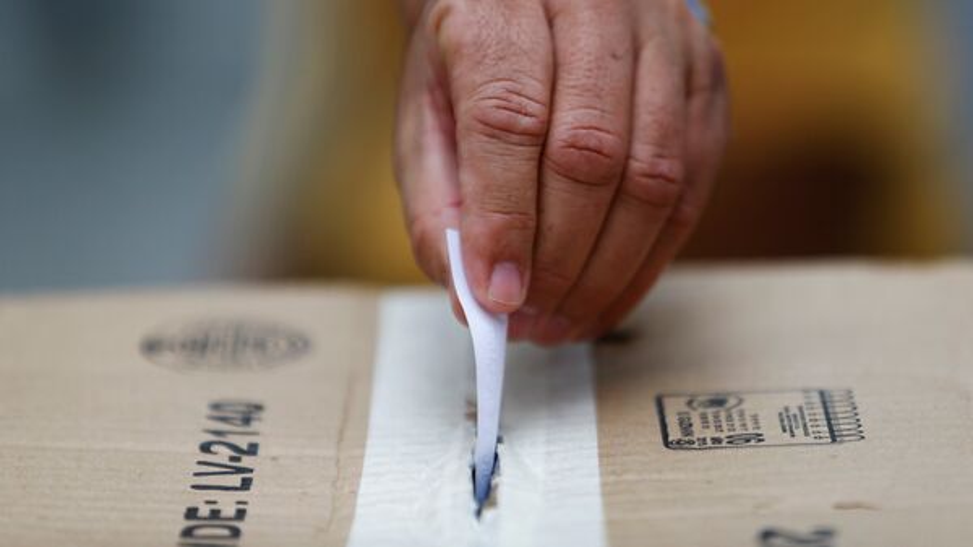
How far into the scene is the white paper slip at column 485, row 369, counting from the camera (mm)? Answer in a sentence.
I'd say 457 mm.

